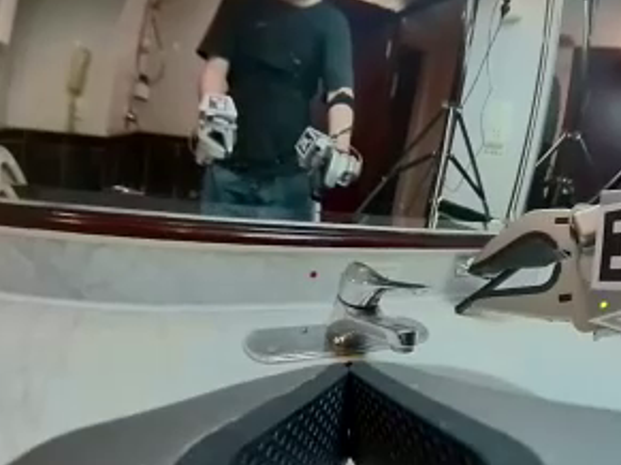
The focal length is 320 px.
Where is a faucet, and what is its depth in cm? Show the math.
Location: (361, 327)
Endpoints: (376, 271), (376, 346)
Span in pixels = 346 - 271 = 75 px
Actual span ≈ 9.0 cm
Depth = focal length * actual span / span in pixels = 320 * 9.0 / 75 = 38.4 cm
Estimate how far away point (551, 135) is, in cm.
87.0
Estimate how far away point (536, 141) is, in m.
0.891
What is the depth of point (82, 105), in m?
1.282
